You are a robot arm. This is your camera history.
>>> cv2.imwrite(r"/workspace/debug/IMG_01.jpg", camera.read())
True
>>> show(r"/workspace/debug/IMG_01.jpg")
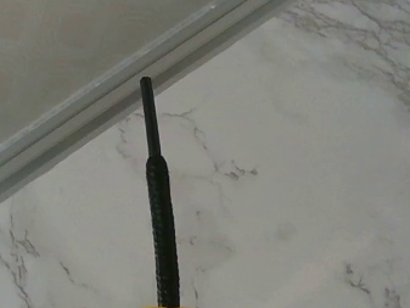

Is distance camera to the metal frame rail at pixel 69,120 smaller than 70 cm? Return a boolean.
true

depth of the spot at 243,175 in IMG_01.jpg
roughly 25.0 cm

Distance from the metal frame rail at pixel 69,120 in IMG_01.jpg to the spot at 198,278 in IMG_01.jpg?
roughly 13.4 cm

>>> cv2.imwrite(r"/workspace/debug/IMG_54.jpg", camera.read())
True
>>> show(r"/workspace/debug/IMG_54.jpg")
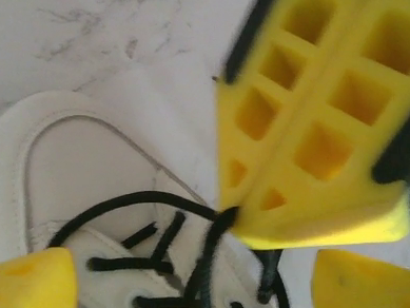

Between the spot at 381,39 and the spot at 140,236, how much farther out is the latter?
roughly 6.3 cm

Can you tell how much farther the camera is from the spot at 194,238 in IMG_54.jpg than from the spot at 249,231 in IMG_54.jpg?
roughly 5.8 cm

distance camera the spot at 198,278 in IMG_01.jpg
roughly 22.7 cm

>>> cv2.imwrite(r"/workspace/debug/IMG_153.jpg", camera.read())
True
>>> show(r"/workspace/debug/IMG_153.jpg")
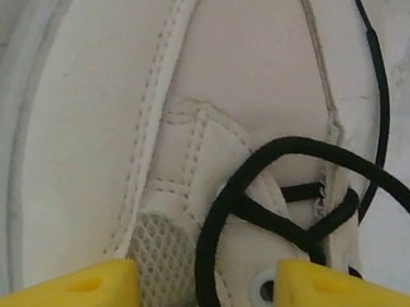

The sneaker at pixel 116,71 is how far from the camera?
roughly 8.9 cm

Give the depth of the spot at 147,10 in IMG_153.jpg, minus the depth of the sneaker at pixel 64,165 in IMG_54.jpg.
-5.8 cm

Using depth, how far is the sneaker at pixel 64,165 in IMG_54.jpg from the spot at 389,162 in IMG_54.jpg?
roughly 11.4 cm

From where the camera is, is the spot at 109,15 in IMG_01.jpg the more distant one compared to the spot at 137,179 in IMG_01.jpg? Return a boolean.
true

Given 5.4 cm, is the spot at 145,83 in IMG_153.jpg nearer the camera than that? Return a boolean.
false

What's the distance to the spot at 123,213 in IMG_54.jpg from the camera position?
roughly 14.8 cm

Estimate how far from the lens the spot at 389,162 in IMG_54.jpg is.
roughly 7.5 cm

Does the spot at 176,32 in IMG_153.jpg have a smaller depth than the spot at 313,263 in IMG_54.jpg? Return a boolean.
true

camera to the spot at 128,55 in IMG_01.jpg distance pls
roughly 33.0 cm

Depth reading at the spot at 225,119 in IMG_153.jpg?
roughly 9.9 cm

